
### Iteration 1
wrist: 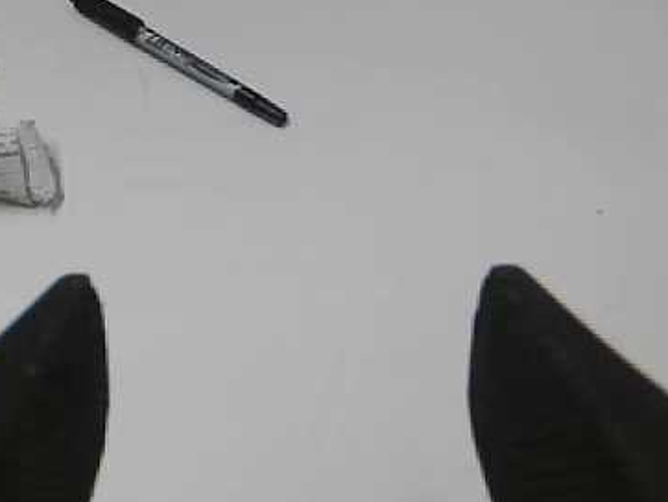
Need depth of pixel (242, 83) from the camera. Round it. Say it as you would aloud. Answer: Forty-four centimetres.

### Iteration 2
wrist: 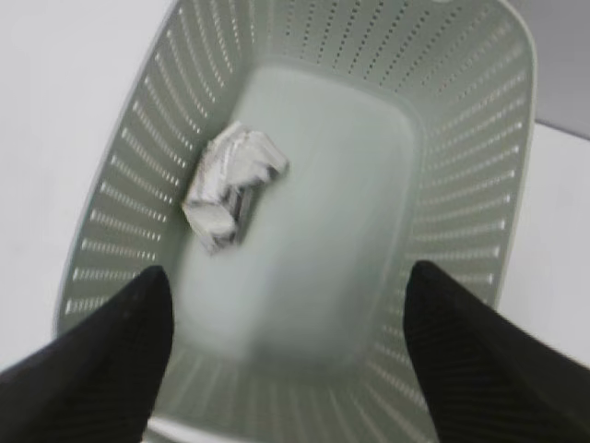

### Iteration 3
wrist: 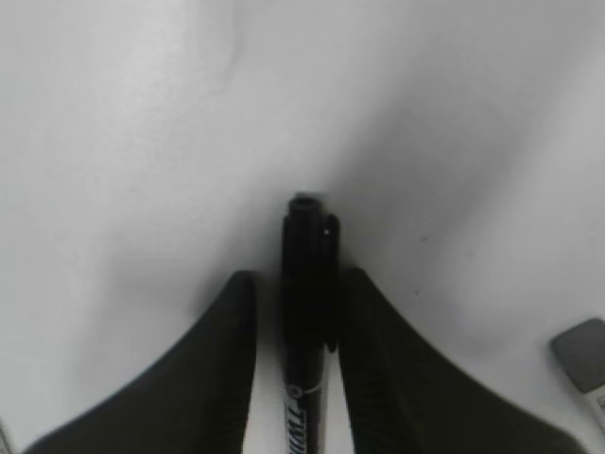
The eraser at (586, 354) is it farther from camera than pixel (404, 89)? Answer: Yes.
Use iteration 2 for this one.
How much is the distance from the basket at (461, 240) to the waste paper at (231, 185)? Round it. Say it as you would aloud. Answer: Twelve centimetres.
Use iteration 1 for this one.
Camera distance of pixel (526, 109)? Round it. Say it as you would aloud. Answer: Forty-five centimetres.
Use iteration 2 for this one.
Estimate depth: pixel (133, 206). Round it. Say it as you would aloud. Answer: Twenty centimetres.
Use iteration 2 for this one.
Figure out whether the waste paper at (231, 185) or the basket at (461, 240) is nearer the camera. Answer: The basket.
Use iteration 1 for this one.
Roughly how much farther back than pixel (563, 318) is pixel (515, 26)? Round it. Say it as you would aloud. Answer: Thirty-seven centimetres.
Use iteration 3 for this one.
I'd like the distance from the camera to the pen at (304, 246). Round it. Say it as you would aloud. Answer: Ten centimetres.
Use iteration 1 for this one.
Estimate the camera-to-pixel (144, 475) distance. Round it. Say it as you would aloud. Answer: Thirty-five centimetres.
